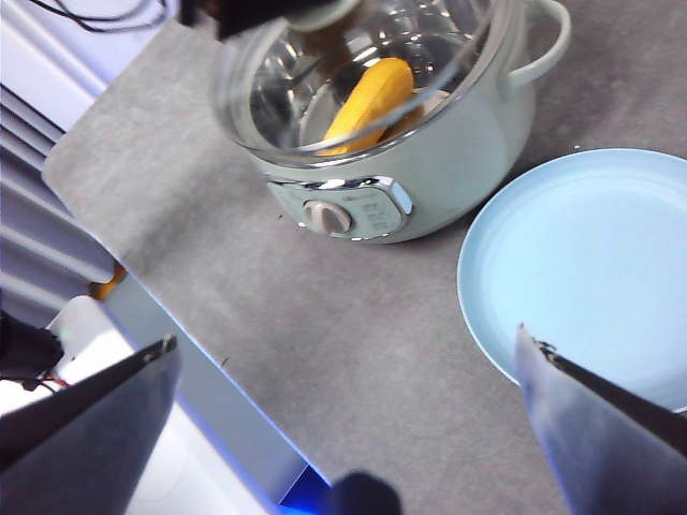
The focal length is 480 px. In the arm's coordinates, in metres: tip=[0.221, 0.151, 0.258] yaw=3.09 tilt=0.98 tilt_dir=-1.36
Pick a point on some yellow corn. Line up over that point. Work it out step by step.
Yellow corn: pixel (366, 103)
Going straight down, the gripper lands at: (477, 476)
Error right in the picture ≈ -0.042 m
Error up in the picture ≈ 0.278 m
Picture right, in the arm's axes = (cos(yaw), sin(yaw)) = (cos(3.09), sin(3.09)) = (-0.999, 0.052)
Picture up, in the arm's axes = (-sin(yaw), cos(yaw)) = (-0.052, -0.999)
Move = error right * picture right + error up * picture up = -0.042 * (-0.999, 0.052) + 0.278 * (-0.052, -0.999) = (0.028, -0.280) m
Target = tip + move = (0.221, 0.151) + (0.028, -0.280) = (0.249, -0.129) m
Length of the move = sqrt(0.028^2 + (-0.280)^2) = 0.281 m
Lined up before moving (within 0.02 m)? 0.281 >= 0.02, so no
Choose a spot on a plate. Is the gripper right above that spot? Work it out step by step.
Plate: pixel (586, 268)
Going straight down, the gripper lands at: (477, 476)
Error right in the picture ≈ 0.100 m
Error up in the picture ≈ 0.135 m
Picture right, in the arm's axes = (cos(yaw), sin(yaw)) = (cos(3.09), sin(3.09)) = (-0.999, 0.052)
Picture up, in the arm's axes = (-sin(yaw), cos(yaw)) = (-0.052, -0.999)
Move = error right * picture right + error up * picture up = 0.100 * (-0.999, 0.052) + 0.135 * (-0.052, -0.999) = (-0.107, -0.130) m
Target = tip + move = (0.221, 0.151) + (-0.107, -0.130) = (0.114, 0.021) m
Length of the move = sqrt((-0.107)^2 + (-0.130)^2) = 0.168 m
Lined up (within 0.02 m)? 0.168 >= 0.02, so no
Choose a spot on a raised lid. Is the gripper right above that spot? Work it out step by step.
Raised lid: pixel (268, 96)
Going straight down, the gripper lands at: (477, 476)
Error right in the picture ≈ -0.127 m
Error up in the picture ≈ 0.300 m
Picture right, in the arm's axes = (cos(yaw), sin(yaw)) = (cos(3.09), sin(3.09)) = (-0.999, 0.052)
Picture up, in the arm's axes = (-sin(yaw), cos(yaw)) = (-0.052, -0.999)
Move = error right * picture right + error up * picture up = -0.127 * (-0.999, 0.052) + 0.300 * (-0.052, -0.999) = (0.111, -0.306) m
Target = tip + move = (0.221, 0.151) + (0.111, -0.306) = (0.332, -0.155) m
Length of the move = sqrt(0.111^2 + (-0.306)^2) = 0.326 m
Lined up (within 0.02 m)? 0.326 >= 0.02, so no
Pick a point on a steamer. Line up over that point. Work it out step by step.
Steamer: pixel (452, 162)
Going straight down, the gripper lands at: (477, 476)
Error right in the picture ≈ 0.022 m (measured in the arm's xy plane; from this camera angle, the point appears left of the landing spot)
Error up in the picture ≈ 0.191 m
Picture right, in the arm's axes = (cos(yaw), sin(yaw)) = (cos(3.09), sin(3.09)) = (-0.999, 0.052)
Picture up, in the arm's axes = (-sin(yaw), cos(yaw)) = (-0.052, -0.999)
Move = error right * picture right + error up * picture up = 0.022 * (-0.999, 0.052) + 0.191 * (-0.052, -0.999) = (-0.032, -0.190) m
Target = tip + move = (0.221, 0.151) + (-0.032, -0.190) = (0.189, -0.039) m
Length of the move = sqrt((-0.032)^2 + (-0.190)^2) = 0.193 m
Lined up before moving (within 0.02 m)? 0.193 >= 0.02, so no
